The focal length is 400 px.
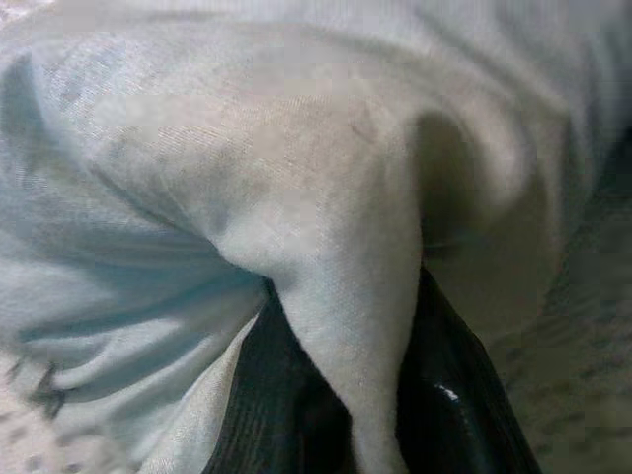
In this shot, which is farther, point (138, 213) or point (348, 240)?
point (138, 213)

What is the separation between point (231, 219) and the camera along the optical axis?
0.213ft

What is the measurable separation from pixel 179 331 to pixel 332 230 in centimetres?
6.3

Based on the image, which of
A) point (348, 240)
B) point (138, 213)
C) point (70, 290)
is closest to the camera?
point (348, 240)

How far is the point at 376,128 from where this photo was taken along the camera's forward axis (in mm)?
59

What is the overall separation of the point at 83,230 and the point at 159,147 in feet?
0.10

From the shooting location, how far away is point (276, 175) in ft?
0.19

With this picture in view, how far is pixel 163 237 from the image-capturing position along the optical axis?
8.0 cm

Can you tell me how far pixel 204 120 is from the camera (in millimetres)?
62

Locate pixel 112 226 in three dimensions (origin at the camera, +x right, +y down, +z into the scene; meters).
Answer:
(-0.040, -0.001, 0.079)

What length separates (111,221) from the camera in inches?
3.09

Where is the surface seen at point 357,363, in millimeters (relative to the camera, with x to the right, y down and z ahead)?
(6, 19, 57)

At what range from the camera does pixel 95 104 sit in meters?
0.07

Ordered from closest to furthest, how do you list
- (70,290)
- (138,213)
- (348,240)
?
1. (348,240)
2. (138,213)
3. (70,290)

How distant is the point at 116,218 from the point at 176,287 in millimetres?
19

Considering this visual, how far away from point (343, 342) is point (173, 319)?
54 mm

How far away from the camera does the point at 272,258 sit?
6.1cm

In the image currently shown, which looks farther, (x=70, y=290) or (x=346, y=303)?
(x=70, y=290)

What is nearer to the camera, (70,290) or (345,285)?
(345,285)

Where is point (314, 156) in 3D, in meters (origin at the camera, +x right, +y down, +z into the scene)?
(0.000, -0.011, 0.057)

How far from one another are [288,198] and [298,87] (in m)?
0.02

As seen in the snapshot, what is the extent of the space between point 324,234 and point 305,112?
1.9 centimetres

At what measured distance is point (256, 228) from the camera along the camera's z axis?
0.202 ft
